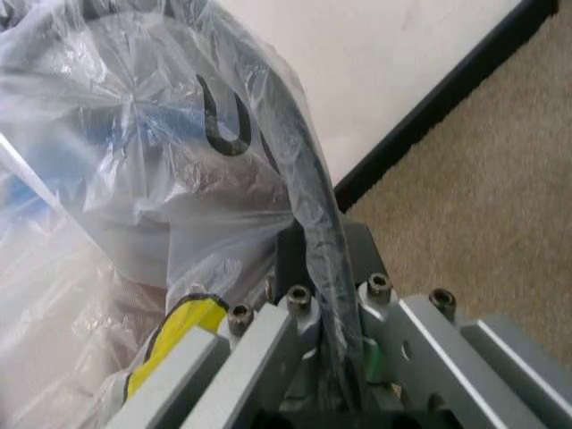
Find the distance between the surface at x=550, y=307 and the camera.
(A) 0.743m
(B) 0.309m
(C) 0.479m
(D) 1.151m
(B)

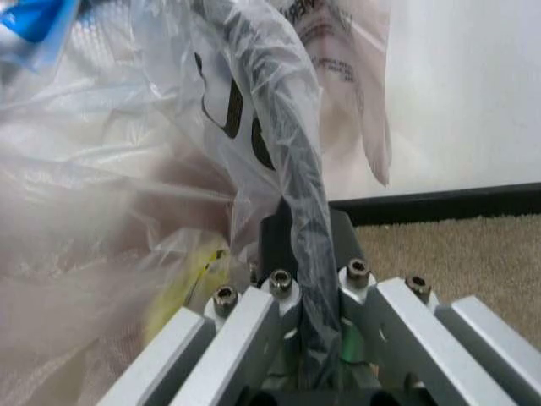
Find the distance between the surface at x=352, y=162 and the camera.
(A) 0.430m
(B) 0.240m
(A)

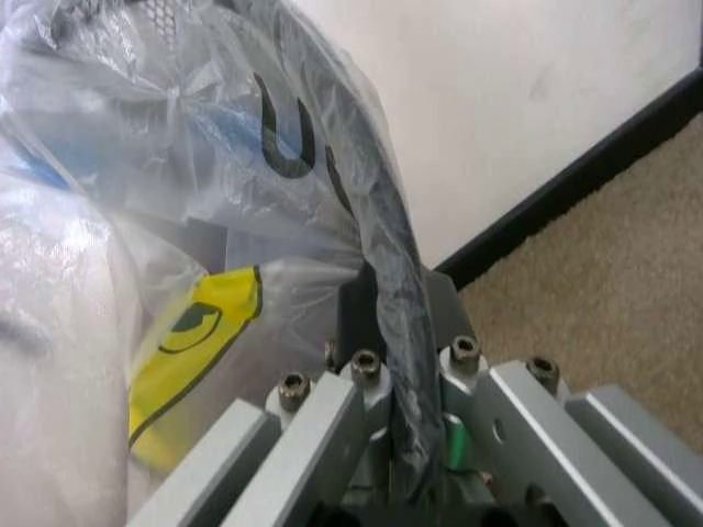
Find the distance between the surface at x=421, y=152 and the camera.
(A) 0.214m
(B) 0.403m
(B)

